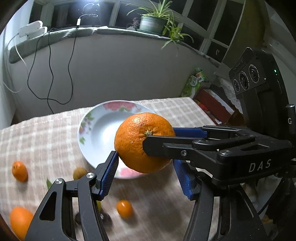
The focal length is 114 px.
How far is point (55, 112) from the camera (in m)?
0.474
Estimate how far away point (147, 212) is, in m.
0.145
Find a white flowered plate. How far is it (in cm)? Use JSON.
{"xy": [92, 130], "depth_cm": 20.7}
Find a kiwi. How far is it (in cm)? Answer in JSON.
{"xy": [79, 173], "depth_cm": 14.1}
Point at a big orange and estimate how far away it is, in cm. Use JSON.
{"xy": [140, 141], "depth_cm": 10.9}
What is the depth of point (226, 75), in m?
0.901
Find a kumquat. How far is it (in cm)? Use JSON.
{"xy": [124, 208], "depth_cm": 12.8}
